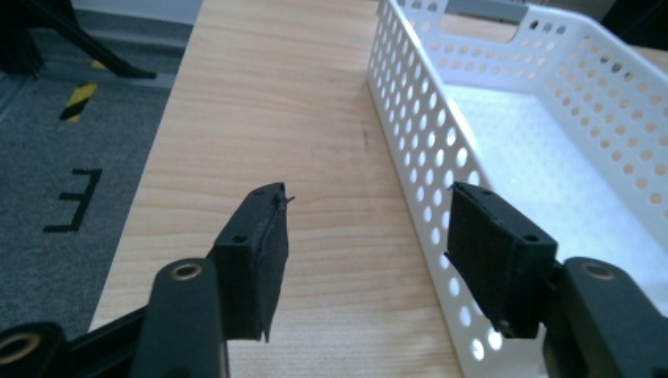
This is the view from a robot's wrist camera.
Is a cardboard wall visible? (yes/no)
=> No
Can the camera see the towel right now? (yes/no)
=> No
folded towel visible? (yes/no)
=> No
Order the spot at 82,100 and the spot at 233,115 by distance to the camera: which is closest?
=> spot at 233,115
